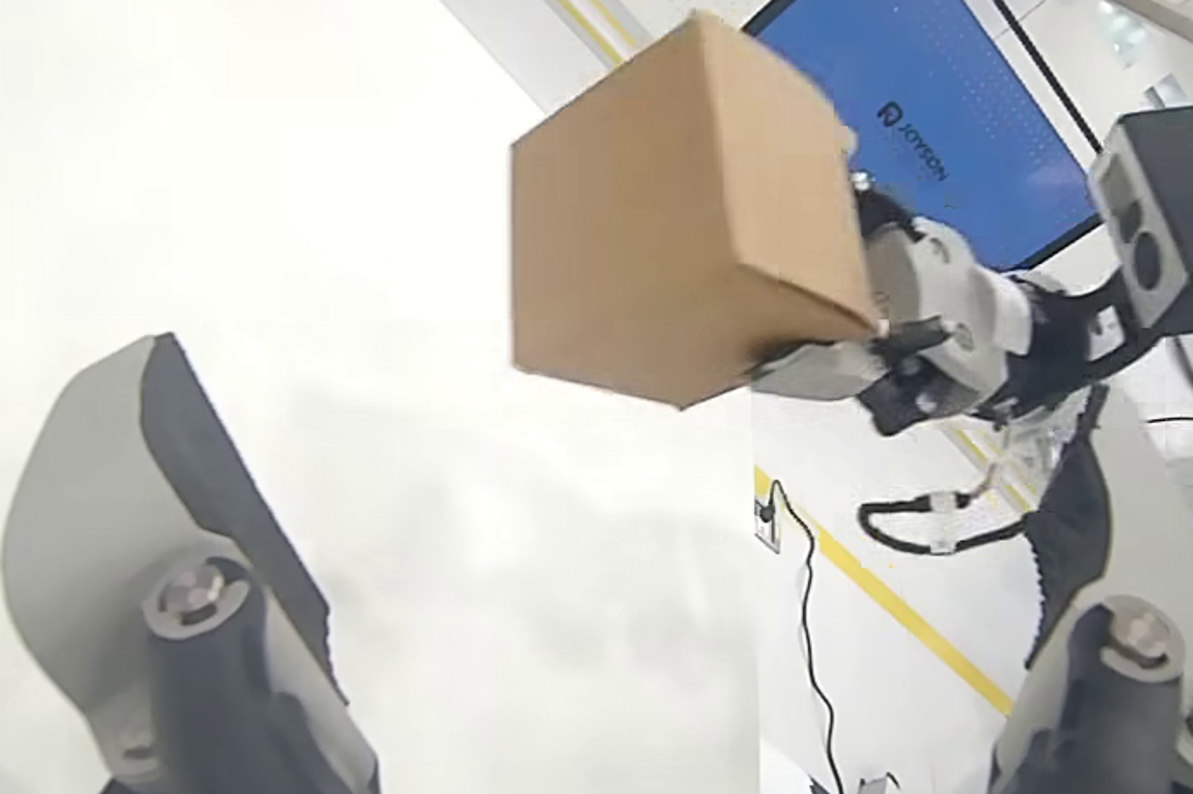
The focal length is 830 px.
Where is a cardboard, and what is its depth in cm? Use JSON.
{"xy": [681, 216], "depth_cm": 21.5}
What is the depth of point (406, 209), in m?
0.499
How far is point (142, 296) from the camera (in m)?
0.323
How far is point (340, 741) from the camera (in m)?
0.074
